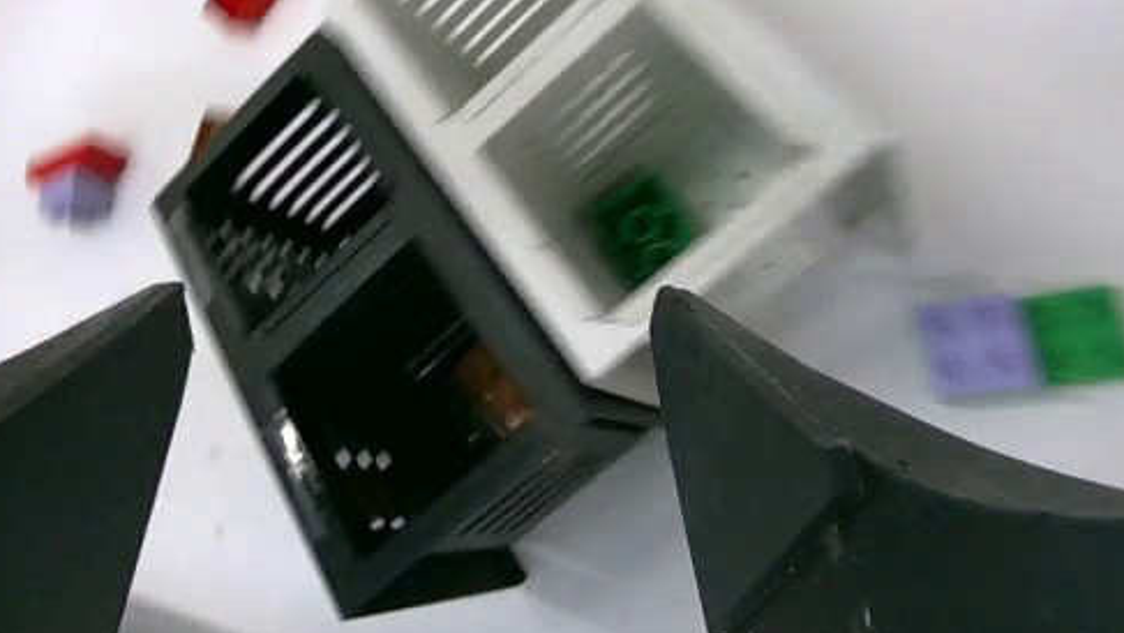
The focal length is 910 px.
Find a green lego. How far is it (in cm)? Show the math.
Position in the image: (1081, 326)
Endpoints: (1068, 289), (1097, 379)
Span in the image = √((1097 − 1068)² + (379 − 289)²) = 95 px
True span ≈ 3.1 cm
Depth = focal length × true span ÷ span in the image = 910 × 3.1 ÷ 95 = 29.7 cm
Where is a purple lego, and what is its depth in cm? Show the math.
Position in the image: (982, 352)
Endpoints: (972, 298), (988, 393)
Span in the image = √((988 − 972)² + (393 − 298)²) = 96 px
True span ≈ 3.2 cm
Depth = focal length × true span ÷ span in the image = 910 × 3.2 ÷ 96 = 30.3 cm
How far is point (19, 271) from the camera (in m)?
0.619
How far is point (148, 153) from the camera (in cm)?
58.4
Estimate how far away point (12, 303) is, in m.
0.614
